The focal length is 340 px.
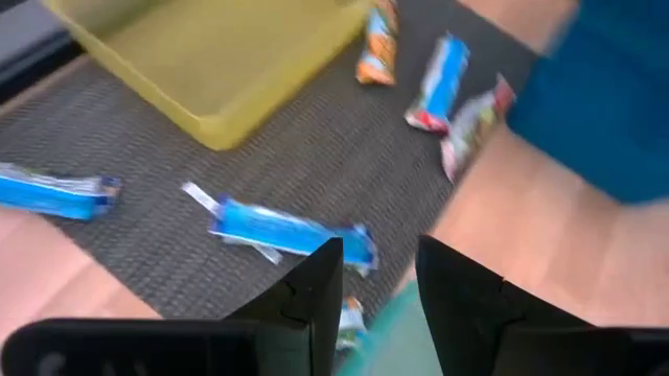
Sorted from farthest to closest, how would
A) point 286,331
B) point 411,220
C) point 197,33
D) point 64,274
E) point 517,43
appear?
point 517,43 > point 197,33 > point 411,220 > point 64,274 > point 286,331

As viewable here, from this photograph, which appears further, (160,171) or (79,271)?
(160,171)

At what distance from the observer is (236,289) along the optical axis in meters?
0.265

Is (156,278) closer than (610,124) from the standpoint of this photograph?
Yes

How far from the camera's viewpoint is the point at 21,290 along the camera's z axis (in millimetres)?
237

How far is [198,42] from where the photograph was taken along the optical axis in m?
0.346

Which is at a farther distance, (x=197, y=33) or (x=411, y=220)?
(x=197, y=33)

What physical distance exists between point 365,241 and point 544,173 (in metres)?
0.232

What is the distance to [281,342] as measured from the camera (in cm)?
4.1

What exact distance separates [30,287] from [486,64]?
1.634 feet

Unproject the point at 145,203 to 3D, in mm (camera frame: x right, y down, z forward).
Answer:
(-157, 10, 276)

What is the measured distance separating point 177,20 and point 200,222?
22.3 cm

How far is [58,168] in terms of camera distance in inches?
10.73

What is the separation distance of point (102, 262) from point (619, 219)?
19.69 inches

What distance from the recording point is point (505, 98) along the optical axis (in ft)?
1.277

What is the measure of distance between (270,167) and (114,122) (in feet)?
0.465

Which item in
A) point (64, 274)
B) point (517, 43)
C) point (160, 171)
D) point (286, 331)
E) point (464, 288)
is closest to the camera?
point (286, 331)

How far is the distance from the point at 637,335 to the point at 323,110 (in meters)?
0.329

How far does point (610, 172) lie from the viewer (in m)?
0.337

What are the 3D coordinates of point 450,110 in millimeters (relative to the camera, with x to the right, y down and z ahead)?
(124, -90, 372)

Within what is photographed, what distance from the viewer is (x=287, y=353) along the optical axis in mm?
44

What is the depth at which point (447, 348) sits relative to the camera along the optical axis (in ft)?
0.257

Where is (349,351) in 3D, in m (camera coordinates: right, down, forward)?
(0.009, 0.124, 0.261)
